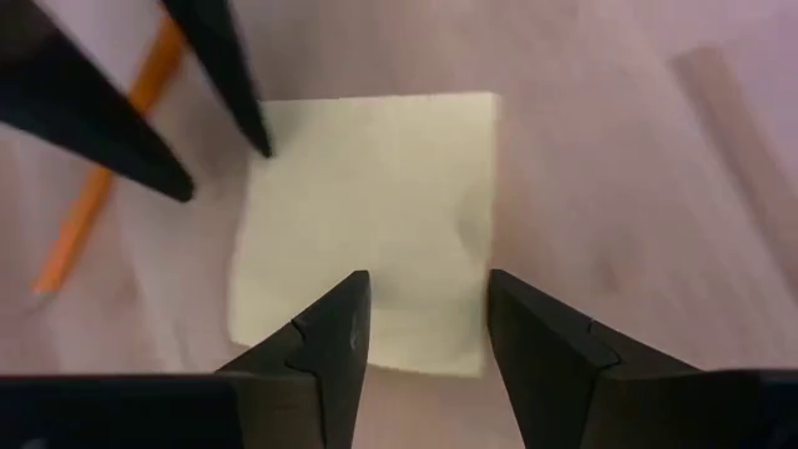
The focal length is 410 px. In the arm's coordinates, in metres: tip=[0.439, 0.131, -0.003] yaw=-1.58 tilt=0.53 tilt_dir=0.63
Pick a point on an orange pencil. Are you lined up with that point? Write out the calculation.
Orange pencil: pixel (162, 61)
Going straight down, the gripper lands at: (438, 292)
Gap right in the image ≈ -0.097 m
Gap up in the image ≈ 0.076 m
Image right, in the arm's axes = (cos(yaw), sin(yaw)) = (cos(-1.58), sin(-1.58)) = (-0.009, -1.000)
Image up, in the arm's axes = (-sin(yaw), cos(yaw)) = (1.000, -0.009)
Move = gap right * image right + gap up * image up = -0.097 * (-0.009, -1.000) + 0.076 * (1.000, -0.009) = (0.077, 0.096) m
Target = tip + move = (0.439, 0.131) + (0.077, 0.096) = (0.516, 0.227) m
Distance to move = sqrt(0.077^2 + 0.096^2) = 0.123 m
Lined up (within 0.02 m)? 0.123 >= 0.02, so no
